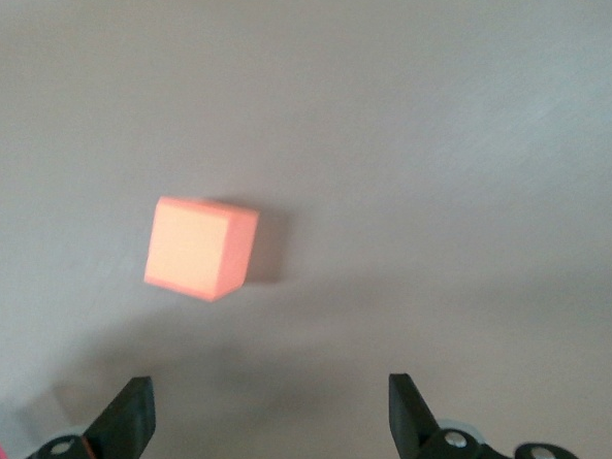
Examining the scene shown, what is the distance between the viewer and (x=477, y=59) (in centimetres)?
29.5

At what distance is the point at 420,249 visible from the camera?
1.012ft

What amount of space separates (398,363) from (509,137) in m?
0.190

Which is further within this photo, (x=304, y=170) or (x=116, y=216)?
(x=116, y=216)

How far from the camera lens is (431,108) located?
30.3cm

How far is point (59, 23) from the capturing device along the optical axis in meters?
0.375

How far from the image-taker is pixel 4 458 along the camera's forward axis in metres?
0.409

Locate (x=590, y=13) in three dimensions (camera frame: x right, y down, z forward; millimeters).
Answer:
(195, -148, 278)

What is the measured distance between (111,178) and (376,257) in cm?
25.2

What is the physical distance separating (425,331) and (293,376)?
11.6cm

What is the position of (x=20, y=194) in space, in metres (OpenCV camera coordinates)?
(-0.288, -0.035, 0.394)

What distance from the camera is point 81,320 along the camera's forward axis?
1.255 feet

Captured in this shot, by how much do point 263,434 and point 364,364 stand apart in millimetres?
112

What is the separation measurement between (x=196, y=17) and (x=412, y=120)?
0.206m

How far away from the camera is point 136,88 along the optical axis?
359 mm

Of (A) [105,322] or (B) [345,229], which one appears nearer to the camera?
(B) [345,229]

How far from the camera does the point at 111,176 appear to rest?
369 millimetres

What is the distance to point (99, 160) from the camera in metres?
0.371

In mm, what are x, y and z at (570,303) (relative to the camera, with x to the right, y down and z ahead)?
(189, 53, 286)

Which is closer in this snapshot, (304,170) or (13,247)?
(304,170)

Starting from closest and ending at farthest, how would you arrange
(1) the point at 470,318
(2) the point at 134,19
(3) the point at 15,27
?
1. (1) the point at 470,318
2. (2) the point at 134,19
3. (3) the point at 15,27

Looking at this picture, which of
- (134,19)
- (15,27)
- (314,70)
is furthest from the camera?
(15,27)

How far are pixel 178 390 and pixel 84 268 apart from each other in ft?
0.486
